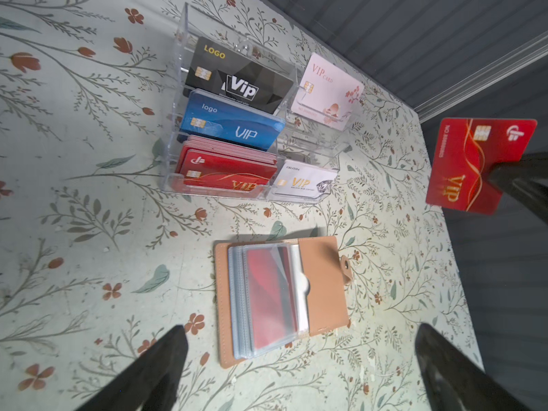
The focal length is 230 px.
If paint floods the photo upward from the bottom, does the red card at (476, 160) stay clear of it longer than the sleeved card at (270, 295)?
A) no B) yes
B
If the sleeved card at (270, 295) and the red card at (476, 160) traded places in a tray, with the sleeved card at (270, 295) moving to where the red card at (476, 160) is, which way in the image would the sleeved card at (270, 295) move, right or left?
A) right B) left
A
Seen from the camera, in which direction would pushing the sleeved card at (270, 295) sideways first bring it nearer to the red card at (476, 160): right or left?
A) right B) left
A
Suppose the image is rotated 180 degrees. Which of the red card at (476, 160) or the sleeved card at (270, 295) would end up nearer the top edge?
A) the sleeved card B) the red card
A
